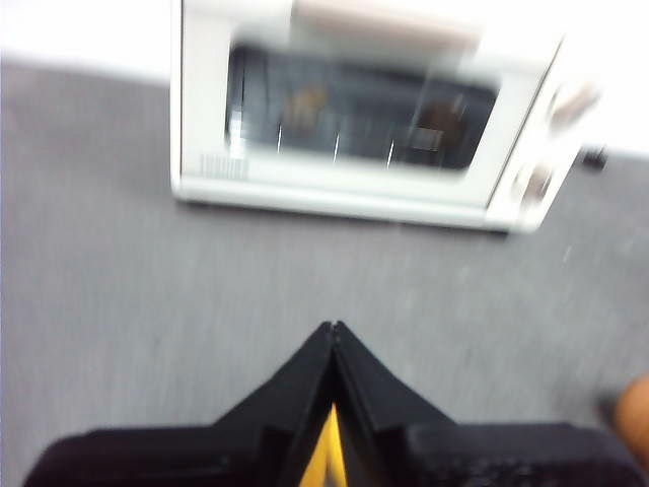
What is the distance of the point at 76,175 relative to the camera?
442 mm

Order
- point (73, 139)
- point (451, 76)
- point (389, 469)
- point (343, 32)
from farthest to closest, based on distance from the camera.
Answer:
1. point (73, 139)
2. point (451, 76)
3. point (343, 32)
4. point (389, 469)

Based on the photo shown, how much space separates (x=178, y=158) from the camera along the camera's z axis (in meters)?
0.379

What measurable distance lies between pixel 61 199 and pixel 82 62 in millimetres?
372

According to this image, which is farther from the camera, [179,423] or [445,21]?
[445,21]

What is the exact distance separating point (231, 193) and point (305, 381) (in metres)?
0.326

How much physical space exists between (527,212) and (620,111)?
528 millimetres

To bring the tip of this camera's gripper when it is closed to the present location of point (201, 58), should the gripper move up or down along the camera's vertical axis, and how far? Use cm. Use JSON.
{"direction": "up", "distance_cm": 16.5}

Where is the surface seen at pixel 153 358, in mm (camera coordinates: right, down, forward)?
(-111, 71, 287)

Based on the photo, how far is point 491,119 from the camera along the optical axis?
1.316 feet

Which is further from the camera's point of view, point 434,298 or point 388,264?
point 388,264

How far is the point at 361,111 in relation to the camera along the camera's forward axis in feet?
1.259

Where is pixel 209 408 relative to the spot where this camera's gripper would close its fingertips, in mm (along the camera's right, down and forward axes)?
(-72, 65, 143)

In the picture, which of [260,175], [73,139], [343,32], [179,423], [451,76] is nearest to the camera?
[179,423]

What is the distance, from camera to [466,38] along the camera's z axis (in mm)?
353

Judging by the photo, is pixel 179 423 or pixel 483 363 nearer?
pixel 179 423

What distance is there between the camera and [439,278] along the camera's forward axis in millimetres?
416

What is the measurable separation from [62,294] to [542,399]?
33.7 cm

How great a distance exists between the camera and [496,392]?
12.50 inches

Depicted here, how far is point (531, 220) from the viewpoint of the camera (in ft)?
1.525

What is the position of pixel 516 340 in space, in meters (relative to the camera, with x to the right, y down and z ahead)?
(0.146, 0.076, 0.366)

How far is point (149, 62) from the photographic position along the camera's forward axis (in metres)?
0.683

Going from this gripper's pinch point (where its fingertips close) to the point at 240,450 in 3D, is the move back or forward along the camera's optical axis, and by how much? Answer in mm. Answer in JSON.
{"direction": "back", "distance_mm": 69}

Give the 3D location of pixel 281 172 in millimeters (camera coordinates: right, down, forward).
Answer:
(-45, -62, 403)

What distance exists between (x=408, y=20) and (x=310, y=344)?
0.977 ft

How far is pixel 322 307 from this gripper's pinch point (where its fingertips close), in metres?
0.232

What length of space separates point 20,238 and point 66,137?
19.0 cm
